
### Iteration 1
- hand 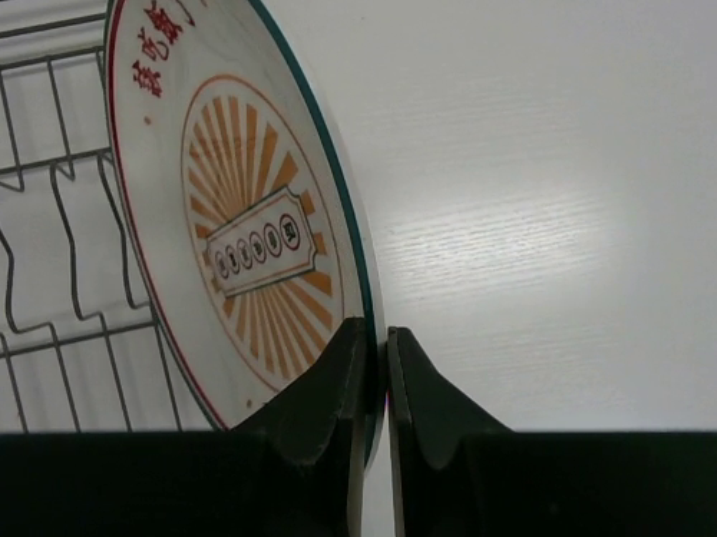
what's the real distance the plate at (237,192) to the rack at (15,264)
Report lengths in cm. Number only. 24.6
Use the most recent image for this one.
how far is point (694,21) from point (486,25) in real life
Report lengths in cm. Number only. 14.2

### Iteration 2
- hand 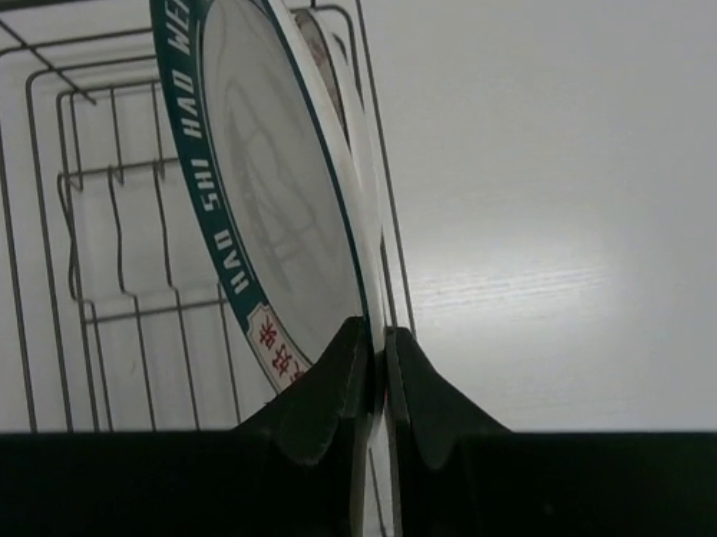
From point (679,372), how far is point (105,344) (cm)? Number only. 44.5
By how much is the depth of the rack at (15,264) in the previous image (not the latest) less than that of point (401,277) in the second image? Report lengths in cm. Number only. 7.0
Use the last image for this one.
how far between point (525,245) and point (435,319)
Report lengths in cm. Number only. 9.2

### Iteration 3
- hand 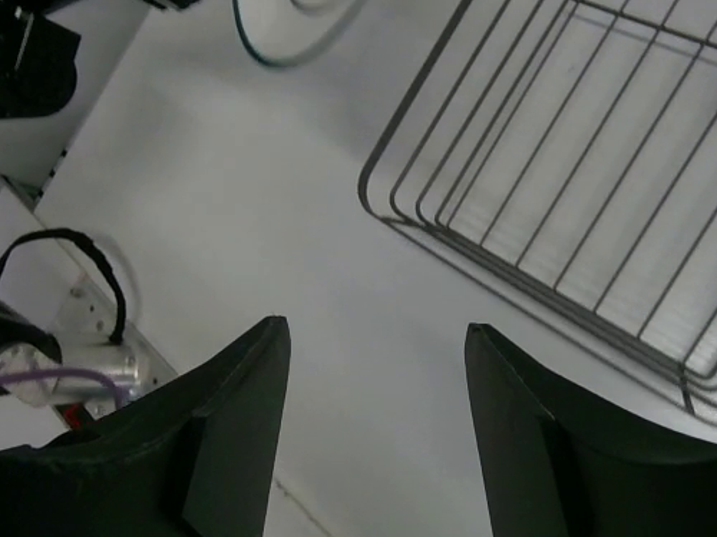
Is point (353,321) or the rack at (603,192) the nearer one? rack at (603,192)
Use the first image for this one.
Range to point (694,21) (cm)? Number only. 36.3
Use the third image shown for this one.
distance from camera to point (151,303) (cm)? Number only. 56.4
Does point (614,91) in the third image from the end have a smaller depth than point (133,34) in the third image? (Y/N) Y
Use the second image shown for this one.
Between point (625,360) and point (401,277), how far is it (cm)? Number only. 18.8
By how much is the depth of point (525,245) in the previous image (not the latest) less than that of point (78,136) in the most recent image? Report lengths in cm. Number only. 22.3
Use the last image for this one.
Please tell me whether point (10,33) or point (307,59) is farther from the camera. point (307,59)
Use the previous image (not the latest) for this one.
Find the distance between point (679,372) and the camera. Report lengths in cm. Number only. 43.4
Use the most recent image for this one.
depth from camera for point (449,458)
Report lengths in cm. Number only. 40.8
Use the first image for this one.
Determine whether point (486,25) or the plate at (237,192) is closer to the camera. plate at (237,192)
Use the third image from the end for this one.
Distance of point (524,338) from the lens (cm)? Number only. 37.1
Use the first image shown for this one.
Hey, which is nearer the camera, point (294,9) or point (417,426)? point (417,426)
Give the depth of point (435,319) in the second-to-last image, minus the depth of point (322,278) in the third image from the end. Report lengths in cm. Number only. 26.7
